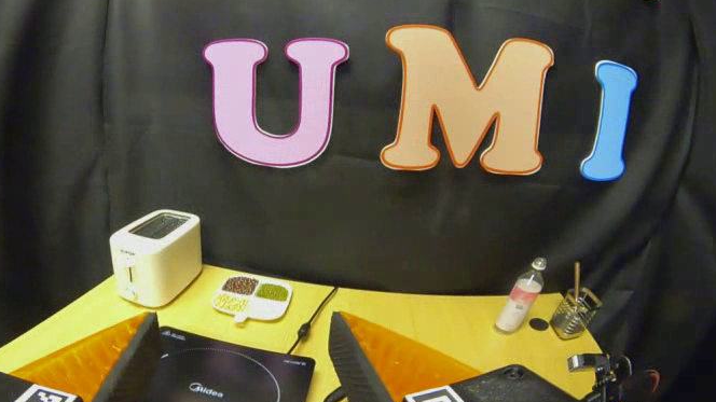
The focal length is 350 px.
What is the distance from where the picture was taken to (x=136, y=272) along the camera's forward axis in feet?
1.679

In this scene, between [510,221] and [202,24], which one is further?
[510,221]

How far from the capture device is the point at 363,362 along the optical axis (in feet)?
0.370

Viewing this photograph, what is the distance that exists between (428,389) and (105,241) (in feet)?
2.927

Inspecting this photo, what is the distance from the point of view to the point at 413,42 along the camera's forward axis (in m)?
0.554

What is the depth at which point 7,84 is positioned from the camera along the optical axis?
37.9 cm

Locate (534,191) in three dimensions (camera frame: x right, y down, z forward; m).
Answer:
(0.389, -0.012, 0.681)

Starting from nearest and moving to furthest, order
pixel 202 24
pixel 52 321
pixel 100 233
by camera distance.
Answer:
1. pixel 52 321
2. pixel 202 24
3. pixel 100 233

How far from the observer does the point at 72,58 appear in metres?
0.519

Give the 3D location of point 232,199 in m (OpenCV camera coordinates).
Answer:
(-0.265, 0.000, 0.698)

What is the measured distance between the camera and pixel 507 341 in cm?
62.7

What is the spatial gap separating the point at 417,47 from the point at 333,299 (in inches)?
23.24

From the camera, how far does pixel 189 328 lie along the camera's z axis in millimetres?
538

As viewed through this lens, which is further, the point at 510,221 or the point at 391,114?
the point at 510,221

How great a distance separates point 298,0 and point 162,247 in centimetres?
58.9

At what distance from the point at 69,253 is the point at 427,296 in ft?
2.886

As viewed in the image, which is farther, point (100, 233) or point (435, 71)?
point (100, 233)

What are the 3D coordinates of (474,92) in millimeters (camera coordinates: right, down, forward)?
(230, -215, 591)

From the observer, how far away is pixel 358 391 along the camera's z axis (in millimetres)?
108

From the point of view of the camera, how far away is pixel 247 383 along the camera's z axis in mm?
406

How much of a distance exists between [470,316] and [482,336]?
0.079m

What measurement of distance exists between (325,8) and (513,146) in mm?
468

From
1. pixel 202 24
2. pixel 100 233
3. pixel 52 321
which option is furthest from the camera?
pixel 100 233
